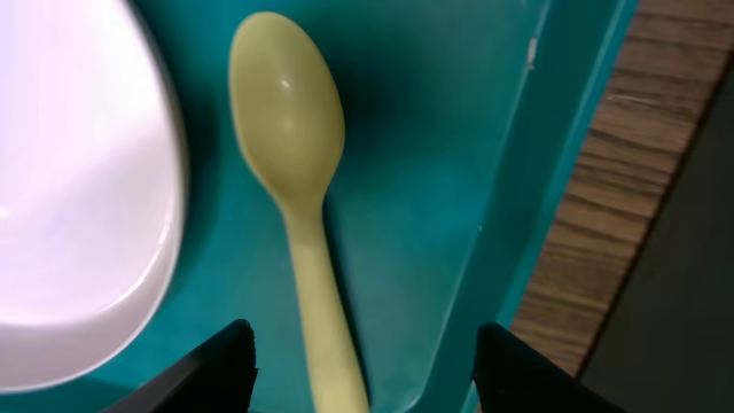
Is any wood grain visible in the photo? Yes, wood grain is visible on the right side.
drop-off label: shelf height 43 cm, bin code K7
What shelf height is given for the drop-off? 43 cm
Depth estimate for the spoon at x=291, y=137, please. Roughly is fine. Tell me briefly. Looking through the camera, the spoon at x=291, y=137 is about 0.11 metres away.
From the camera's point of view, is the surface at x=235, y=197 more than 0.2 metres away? no
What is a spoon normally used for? Eating, stirring or scooping food
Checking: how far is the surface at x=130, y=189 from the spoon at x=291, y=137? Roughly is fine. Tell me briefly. The surface at x=130, y=189 and the spoon at x=291, y=137 are 0.06 metres apart.
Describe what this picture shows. A yellowish spoon and a shiny white rounded dish lie in a teal tray on a wood-grain surface, with two dark gripper fingertips at the bottom edge.
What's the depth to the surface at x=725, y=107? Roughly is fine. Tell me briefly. The depth of the surface at x=725, y=107 is 0.11 metres.
